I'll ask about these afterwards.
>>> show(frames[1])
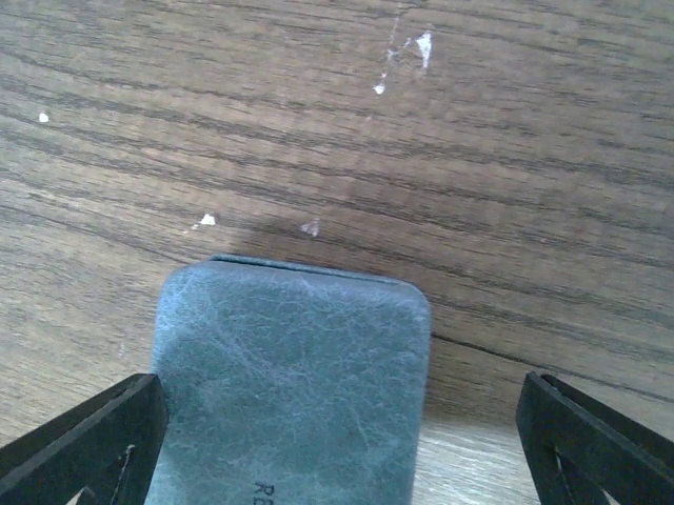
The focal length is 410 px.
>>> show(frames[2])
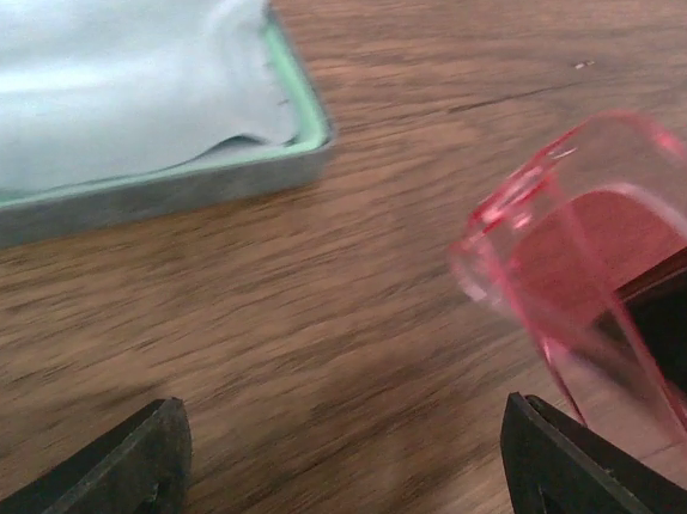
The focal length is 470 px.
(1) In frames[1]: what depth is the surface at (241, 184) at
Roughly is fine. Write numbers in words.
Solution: Thirteen centimetres
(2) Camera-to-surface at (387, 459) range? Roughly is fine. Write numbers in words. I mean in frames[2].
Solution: Eleven centimetres
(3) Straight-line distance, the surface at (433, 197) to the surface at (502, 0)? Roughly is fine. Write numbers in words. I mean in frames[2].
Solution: Thirteen centimetres
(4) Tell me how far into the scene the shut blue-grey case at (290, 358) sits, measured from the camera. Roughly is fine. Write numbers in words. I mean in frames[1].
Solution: Ten centimetres
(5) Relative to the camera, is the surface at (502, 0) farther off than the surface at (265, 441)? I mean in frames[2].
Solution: Yes
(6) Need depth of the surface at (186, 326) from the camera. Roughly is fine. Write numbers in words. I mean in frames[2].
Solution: Eleven centimetres
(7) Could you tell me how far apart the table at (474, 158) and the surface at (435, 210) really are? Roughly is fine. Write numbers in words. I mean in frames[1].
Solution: Two centimetres
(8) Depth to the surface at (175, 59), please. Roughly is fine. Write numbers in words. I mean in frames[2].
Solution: Thirteen centimetres
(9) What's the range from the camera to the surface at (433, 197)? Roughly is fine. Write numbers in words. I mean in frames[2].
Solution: Fifteen centimetres
